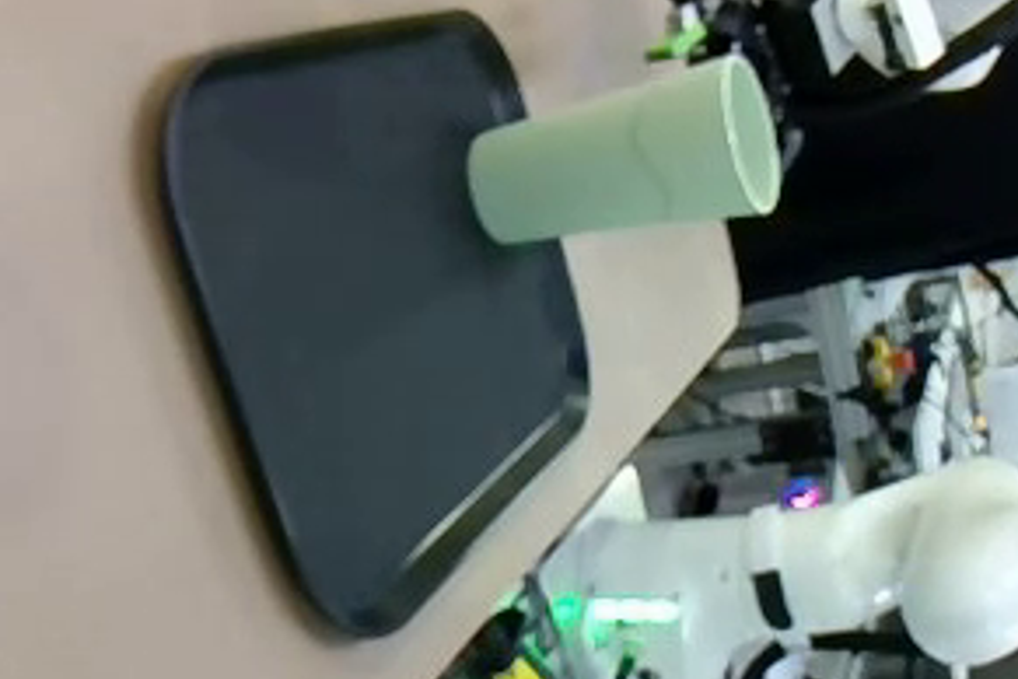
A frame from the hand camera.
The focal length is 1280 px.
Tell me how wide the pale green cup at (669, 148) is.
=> around 7.2 cm
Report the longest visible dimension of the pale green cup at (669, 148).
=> around 17.2 cm
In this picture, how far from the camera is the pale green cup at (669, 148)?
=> around 64.5 cm
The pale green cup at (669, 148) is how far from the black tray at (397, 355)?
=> around 17.7 cm
